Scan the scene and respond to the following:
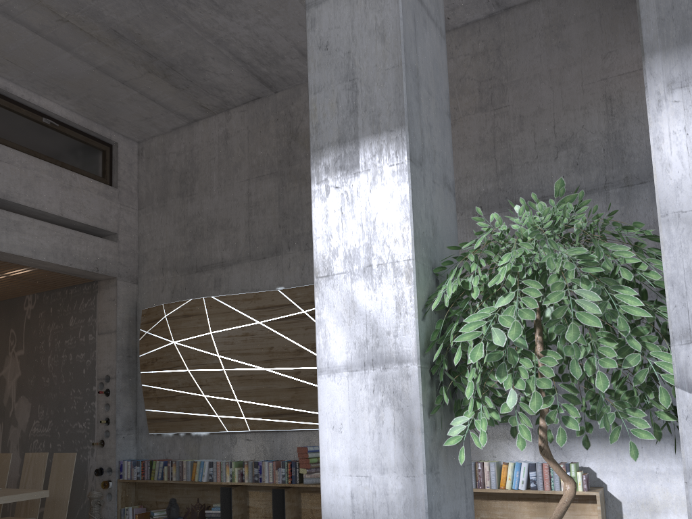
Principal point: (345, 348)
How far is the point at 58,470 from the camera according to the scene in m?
5.99

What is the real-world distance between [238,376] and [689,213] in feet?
17.5

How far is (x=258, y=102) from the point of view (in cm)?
686

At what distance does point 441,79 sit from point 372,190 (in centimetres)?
72

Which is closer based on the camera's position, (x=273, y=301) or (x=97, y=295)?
(x=273, y=301)

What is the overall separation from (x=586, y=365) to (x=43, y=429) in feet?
25.2

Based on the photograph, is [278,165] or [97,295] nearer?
[278,165]

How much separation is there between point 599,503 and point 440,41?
352 cm

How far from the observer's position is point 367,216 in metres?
2.12

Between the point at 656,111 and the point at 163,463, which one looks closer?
the point at 656,111

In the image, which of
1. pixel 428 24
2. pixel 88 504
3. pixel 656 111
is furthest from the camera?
pixel 88 504

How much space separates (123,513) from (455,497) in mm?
5867

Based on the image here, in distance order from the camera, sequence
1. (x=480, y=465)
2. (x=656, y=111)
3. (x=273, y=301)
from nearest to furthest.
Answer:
(x=656, y=111) → (x=480, y=465) → (x=273, y=301)

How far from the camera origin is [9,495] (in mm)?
5133

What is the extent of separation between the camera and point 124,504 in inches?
279

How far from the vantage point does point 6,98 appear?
636cm

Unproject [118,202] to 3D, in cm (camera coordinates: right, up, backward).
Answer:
(-285, 184, -743)

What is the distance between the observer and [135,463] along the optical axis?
23.1ft

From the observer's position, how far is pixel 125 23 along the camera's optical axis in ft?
17.9

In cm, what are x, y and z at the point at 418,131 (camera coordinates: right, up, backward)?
(27, 80, -217)

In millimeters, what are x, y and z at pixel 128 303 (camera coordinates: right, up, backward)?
(-2726, 574, -7436)

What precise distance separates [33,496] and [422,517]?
458 cm

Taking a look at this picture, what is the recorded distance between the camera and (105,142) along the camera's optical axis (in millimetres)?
7464
